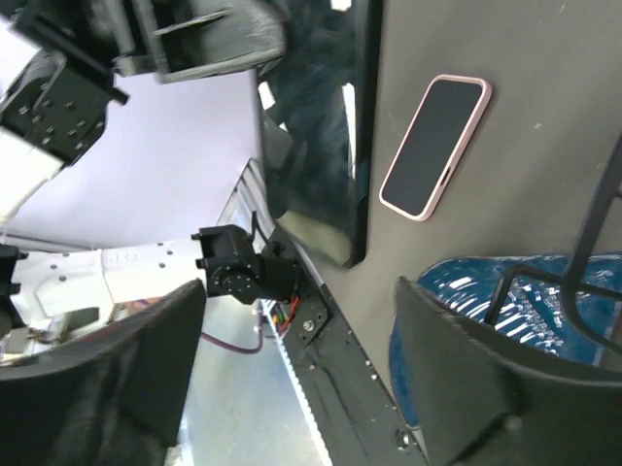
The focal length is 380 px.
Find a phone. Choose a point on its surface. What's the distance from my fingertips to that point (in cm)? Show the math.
Where the fingertips would meet: at (301, 287), depth ≈ 14.9 cm
Phone: at (454, 101), depth ≈ 38.7 cm
Ahead = object depth - fingertip depth = 38.7 - 14.9 = 23.8 cm
Right of the fingertips ≈ 15.1 cm
Down from the fingertips ≈ -15.8 cm
Distance = √(ahead² + right² + down²) = √(23.8² + 15.1² + (-15.8)²) = 32.3 cm
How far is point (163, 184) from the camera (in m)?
0.735
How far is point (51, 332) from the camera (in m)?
2.561
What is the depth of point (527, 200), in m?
0.321
